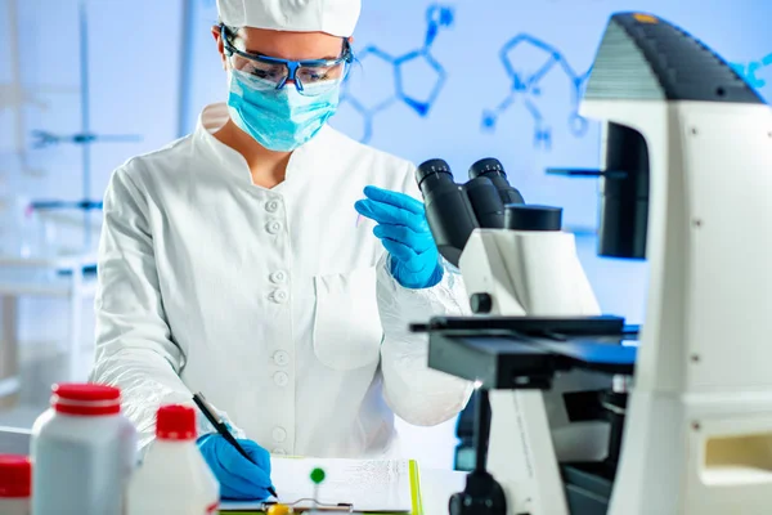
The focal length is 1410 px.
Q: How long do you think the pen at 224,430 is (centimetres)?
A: 12.9cm
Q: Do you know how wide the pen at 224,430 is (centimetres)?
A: 0.9cm
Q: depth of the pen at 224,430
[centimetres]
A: 141.5cm
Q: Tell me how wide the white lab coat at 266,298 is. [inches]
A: 18.7in
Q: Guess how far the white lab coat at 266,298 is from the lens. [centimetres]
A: 180.6cm
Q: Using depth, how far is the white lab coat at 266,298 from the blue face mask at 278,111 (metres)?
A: 0.241m
